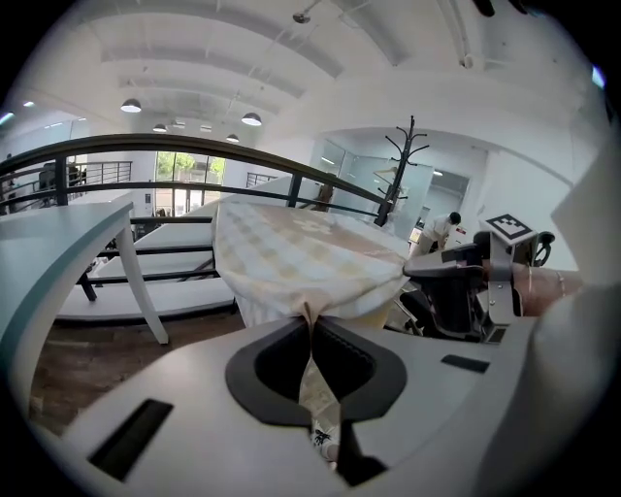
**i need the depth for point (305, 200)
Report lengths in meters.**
Approx. 1.024 meters

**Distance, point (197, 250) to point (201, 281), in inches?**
Approx. 12.7 inches

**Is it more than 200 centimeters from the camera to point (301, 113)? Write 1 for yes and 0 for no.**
1

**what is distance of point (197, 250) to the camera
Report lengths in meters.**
Approx. 0.731 meters

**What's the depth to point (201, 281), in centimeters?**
Approx. 91.6 centimeters

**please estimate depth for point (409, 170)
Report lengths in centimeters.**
Approx. 314.8 centimeters

